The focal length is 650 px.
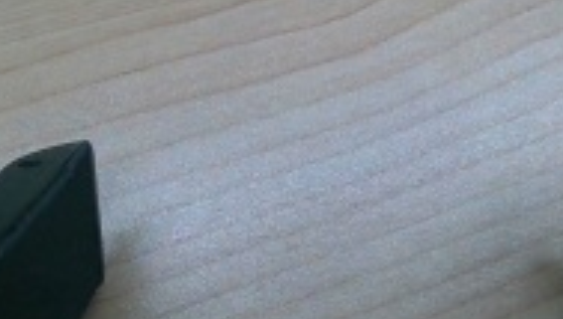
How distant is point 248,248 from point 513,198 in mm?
46

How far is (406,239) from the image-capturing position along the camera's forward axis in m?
0.11

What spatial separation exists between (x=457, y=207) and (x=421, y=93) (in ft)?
0.07

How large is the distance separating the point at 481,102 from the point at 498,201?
0.02 m

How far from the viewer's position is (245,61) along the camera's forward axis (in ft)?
0.40

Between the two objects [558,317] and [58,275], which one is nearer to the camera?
[58,275]

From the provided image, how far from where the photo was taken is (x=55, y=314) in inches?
3.03

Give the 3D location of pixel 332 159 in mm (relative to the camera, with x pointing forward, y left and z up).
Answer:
(113, -9, 0)

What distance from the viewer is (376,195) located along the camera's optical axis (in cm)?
11.0

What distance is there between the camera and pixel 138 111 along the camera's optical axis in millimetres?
118

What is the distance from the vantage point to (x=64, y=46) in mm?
124

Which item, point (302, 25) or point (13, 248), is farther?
point (302, 25)

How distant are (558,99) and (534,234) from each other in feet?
0.09

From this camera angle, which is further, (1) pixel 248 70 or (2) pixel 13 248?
(1) pixel 248 70

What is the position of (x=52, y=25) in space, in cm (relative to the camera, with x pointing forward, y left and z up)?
(12.6, 4.5, 2.6)

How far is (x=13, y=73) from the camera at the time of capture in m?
0.12

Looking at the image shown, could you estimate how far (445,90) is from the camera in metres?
0.12

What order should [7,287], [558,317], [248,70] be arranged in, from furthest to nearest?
[248,70], [558,317], [7,287]

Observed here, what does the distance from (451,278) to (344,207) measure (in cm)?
2.1

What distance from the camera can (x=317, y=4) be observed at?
0.13 meters

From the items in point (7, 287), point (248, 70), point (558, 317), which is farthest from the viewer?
point (248, 70)

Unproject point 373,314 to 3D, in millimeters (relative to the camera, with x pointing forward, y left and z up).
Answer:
(101, -14, -24)
